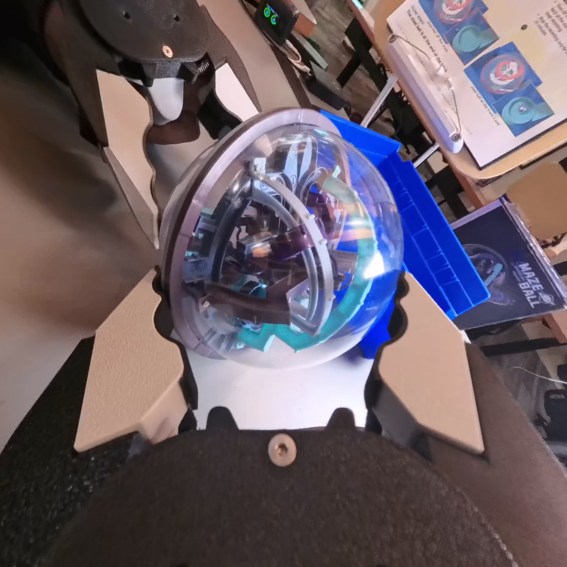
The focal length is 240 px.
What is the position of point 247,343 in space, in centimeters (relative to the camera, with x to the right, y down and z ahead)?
(-1.8, 3.0, 12.1)

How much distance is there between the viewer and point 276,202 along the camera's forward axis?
0.361 feet

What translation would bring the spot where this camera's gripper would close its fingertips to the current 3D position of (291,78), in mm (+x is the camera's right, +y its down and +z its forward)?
(17, -420, 352)

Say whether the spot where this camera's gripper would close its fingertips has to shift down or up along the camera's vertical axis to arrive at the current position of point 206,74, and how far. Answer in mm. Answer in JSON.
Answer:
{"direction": "up", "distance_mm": 141}

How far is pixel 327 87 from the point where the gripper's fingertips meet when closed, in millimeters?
569

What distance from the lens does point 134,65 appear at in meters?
0.15

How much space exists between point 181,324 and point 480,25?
1.807ft

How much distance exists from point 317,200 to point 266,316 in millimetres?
60

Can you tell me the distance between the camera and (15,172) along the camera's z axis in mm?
169

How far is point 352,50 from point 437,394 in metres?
5.97

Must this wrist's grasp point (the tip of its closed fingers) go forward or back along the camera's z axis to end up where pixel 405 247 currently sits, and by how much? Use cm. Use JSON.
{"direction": "forward", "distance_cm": 25.7}

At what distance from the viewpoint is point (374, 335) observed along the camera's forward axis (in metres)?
0.28

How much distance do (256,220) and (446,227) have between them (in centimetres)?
37.3

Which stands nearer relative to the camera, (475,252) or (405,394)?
(405,394)

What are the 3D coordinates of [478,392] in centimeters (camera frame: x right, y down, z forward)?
(5.3, 3.0, 6.5)

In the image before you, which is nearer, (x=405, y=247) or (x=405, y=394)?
(x=405, y=394)

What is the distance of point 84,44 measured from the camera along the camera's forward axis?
0.13 m

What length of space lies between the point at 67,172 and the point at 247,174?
178 mm

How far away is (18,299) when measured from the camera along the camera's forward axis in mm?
145

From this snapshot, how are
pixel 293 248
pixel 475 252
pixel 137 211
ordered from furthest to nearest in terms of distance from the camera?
pixel 475 252
pixel 137 211
pixel 293 248

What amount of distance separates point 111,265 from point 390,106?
6.589 feet

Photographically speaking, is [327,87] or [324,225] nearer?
[324,225]

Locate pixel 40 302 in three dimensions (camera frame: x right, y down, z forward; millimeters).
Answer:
(-153, 12, 150)

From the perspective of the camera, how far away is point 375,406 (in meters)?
0.07

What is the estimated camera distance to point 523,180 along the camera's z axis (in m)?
1.24

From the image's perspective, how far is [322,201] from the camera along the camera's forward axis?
0.375 ft

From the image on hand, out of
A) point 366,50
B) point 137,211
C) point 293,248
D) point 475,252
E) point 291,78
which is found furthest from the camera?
point 366,50
